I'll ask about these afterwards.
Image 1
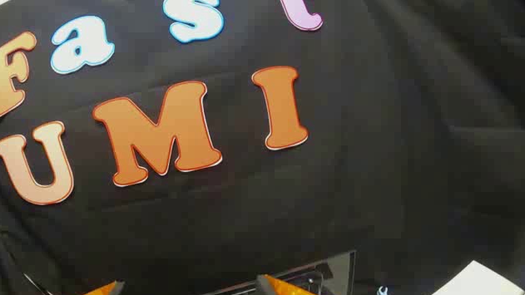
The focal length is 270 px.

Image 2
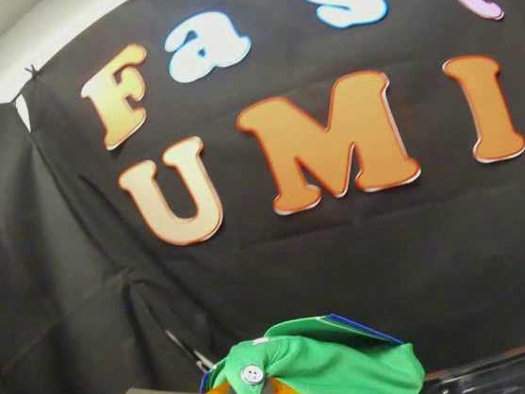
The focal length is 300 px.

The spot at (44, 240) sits 78.4 centimeters from the camera.
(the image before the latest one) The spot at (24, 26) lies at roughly 56.6 centimeters from the camera.
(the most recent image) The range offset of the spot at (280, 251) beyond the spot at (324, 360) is 65.3 centimeters.
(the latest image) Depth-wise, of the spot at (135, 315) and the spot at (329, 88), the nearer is the spot at (329, 88).
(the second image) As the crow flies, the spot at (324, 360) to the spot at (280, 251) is 65.7 centimeters.
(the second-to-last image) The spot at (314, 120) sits 96.1 centimeters from the camera.
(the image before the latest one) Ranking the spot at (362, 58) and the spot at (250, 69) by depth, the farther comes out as the spot at (362, 58).
